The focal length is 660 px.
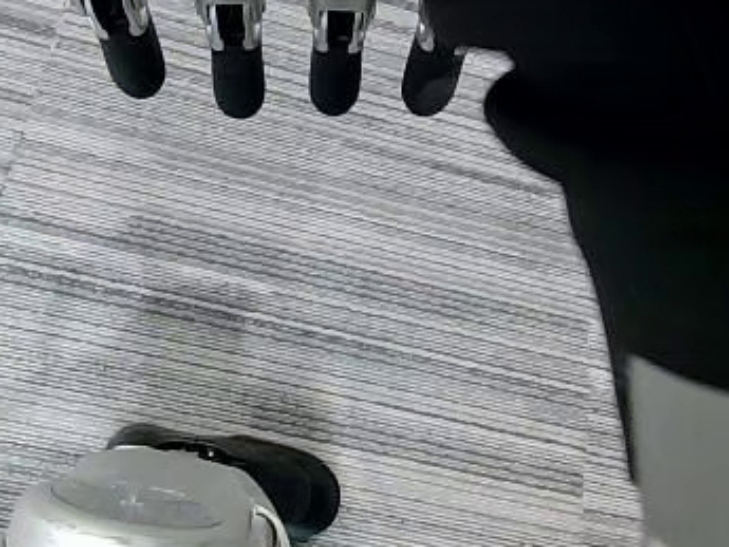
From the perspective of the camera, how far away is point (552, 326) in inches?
24.39

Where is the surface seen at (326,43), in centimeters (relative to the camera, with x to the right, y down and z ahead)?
(-1.0, -6.2, 17.4)

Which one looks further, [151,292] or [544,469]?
[544,469]

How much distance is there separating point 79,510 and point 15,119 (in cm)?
43.1

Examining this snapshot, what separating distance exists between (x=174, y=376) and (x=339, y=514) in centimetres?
17.0

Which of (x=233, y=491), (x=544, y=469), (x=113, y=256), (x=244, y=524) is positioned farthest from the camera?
(x=544, y=469)

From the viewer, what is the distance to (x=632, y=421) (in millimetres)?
80

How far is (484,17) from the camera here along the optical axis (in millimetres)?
65

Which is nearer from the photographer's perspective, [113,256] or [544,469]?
[113,256]

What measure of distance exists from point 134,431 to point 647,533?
478 millimetres

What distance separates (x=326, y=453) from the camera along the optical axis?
544 mm

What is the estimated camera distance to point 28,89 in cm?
53.2

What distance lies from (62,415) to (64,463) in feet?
0.118

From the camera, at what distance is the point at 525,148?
7.0 cm

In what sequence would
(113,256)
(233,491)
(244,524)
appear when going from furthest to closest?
(113,256), (233,491), (244,524)

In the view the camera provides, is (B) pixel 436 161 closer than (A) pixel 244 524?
No

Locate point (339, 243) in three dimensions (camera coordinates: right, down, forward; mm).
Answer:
(-23, -26, 580)

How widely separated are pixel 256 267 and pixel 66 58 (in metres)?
0.250

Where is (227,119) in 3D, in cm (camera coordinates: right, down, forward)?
(-12.3, -13.8, 57.4)

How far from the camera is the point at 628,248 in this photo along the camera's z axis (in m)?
0.067

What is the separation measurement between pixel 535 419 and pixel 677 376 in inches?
21.68

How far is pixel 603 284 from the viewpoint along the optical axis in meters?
0.073

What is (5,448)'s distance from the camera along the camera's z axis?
48.2 cm
